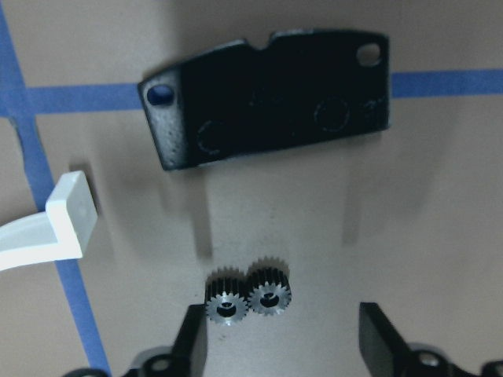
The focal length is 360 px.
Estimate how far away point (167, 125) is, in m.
0.132
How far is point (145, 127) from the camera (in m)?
0.142
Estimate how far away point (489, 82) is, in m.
0.146
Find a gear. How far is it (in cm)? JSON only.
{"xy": [269, 294], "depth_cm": 17.6}
